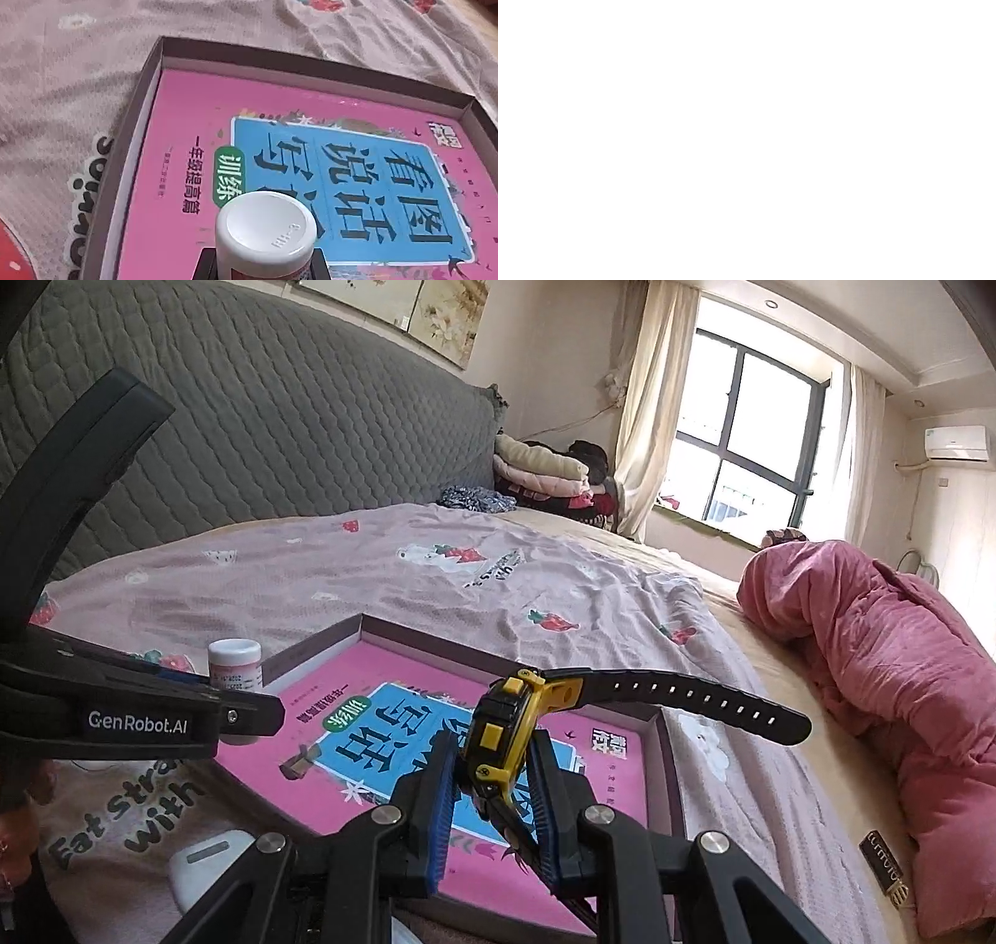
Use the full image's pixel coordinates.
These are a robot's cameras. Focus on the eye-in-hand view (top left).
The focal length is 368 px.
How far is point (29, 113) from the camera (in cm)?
21.3
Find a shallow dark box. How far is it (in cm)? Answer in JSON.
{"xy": [308, 63], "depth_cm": 29.4}
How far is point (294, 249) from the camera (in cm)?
9.1
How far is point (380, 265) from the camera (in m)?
0.205
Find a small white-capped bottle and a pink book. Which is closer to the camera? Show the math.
Small white-capped bottle: at (264, 262), depth: about 8.8 cm
Pink book: at (331, 185), depth: about 24.0 cm
Comparison: 8.8 < 24.0
Answer: small white-capped bottle
